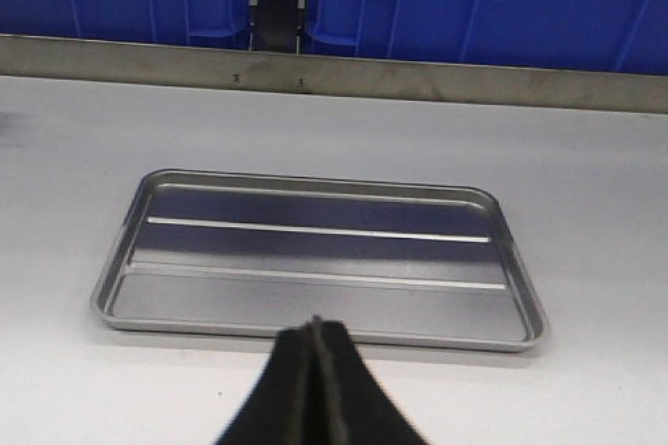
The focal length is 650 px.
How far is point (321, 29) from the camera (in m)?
0.566
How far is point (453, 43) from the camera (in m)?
0.567
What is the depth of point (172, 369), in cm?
31.6
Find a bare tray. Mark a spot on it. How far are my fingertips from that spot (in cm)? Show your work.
Where the fingertips would meet: at (317, 375), depth ≈ 11.7 cm
Bare tray: at (117, 276), depth ≈ 36.3 cm
Forward = object depth − fingertip depth = 36.3 − 11.7 = 24.6 cm
Right of the fingertips ≈ -10.4 cm
Down from the fingertips ≈ 1.3 cm
Straight-line distance = √(forward² + right² + down²) = √(24.6² + (-10.4)² + 1.3²) = 26.7 cm
